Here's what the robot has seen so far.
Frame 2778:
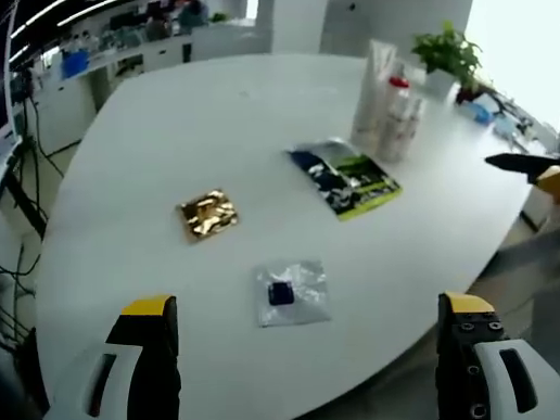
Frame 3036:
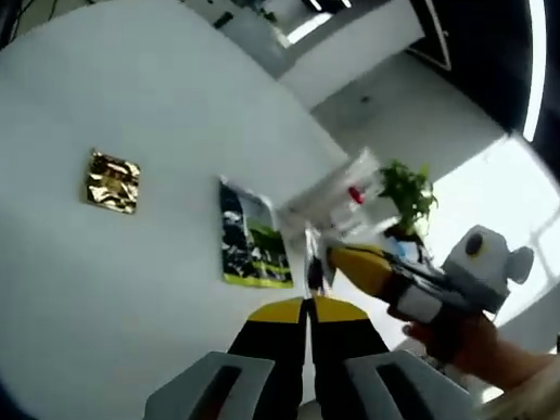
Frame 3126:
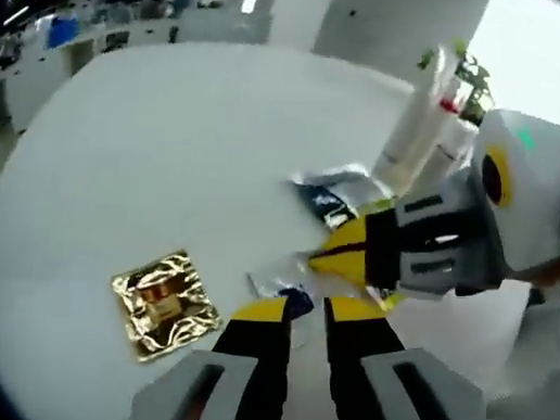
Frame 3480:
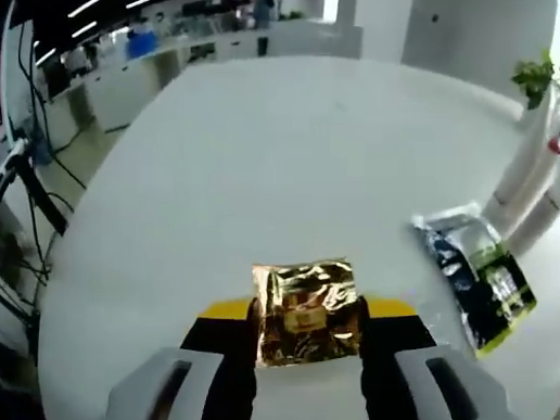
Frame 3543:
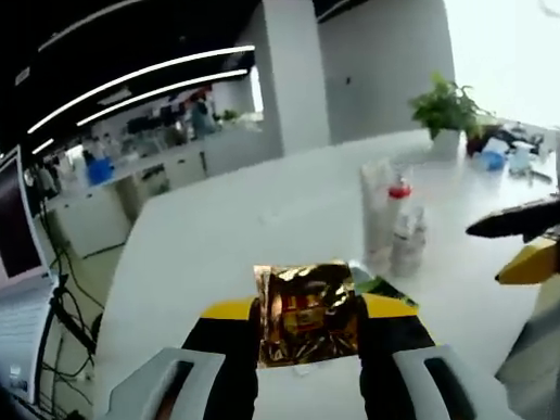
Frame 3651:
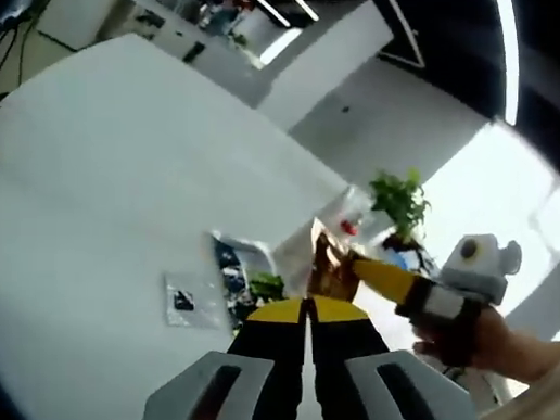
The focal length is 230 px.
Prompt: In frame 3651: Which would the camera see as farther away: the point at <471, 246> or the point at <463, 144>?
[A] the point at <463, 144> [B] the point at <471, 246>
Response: A

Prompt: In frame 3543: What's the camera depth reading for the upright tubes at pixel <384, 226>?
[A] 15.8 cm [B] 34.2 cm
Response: B

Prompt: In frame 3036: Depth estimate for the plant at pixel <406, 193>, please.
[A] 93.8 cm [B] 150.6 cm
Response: A

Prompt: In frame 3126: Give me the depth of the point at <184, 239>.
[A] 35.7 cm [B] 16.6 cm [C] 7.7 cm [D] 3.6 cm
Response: B

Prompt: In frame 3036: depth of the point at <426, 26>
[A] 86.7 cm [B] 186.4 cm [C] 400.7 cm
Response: B

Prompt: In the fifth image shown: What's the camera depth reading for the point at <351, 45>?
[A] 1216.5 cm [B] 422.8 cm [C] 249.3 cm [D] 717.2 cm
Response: C

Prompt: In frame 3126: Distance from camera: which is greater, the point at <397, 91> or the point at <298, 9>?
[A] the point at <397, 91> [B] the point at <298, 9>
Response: B

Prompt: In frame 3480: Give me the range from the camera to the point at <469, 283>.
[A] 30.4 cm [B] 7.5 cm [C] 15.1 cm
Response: C

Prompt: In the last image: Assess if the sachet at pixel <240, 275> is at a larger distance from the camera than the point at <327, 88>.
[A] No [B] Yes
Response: A

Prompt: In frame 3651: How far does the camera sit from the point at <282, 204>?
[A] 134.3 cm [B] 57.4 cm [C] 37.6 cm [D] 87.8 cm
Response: B

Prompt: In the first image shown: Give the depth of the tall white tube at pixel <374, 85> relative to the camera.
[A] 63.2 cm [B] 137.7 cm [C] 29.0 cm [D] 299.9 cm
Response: C

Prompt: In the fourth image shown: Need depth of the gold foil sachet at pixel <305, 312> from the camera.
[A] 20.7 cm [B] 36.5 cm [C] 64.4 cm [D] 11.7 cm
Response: D

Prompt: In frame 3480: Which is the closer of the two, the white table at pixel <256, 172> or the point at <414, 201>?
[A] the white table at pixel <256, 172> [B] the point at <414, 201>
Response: B

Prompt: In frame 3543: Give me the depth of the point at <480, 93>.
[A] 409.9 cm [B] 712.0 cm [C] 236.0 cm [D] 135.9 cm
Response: D

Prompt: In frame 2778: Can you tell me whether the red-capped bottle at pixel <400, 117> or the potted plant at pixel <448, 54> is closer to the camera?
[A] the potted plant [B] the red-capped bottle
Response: B

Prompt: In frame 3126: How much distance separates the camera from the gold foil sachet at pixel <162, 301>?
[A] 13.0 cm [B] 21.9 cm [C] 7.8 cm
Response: A

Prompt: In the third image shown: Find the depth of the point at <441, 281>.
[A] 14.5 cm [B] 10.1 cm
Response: B

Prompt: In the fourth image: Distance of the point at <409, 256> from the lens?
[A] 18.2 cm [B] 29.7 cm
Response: A

